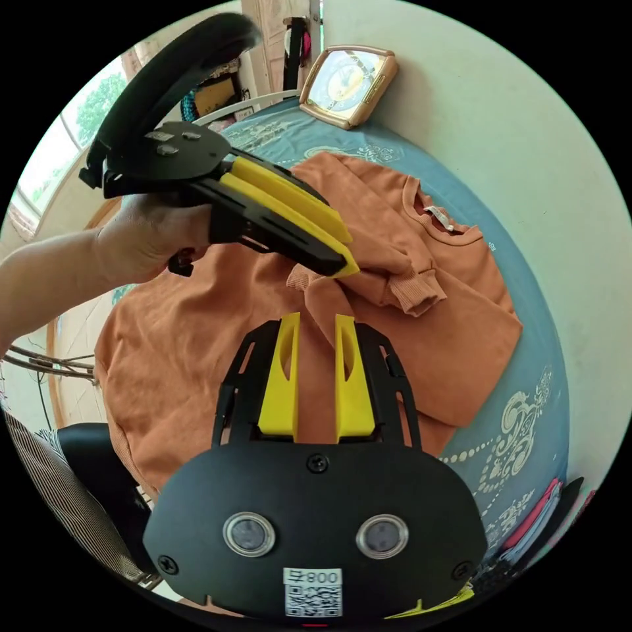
1. Compute the depth of the surface at 172,371 in camera coordinates. In centimeters, please. Answer in JSON.
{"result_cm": 26.5}
2. Compute the depth of the surface at 330,189 in camera coordinates. In centimeters, please. Answer in JSON.
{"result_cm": 30.8}
3. Compute the depth of the surface at 174,283 in camera coordinates. In centimeters, please. Answer in JSON.
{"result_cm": 29.4}
4. Estimate how far the surface at 172,371 lies from the surface at 174,283 in the physical scene. In centimeters, please. Answer in JSON.
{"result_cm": 16.9}
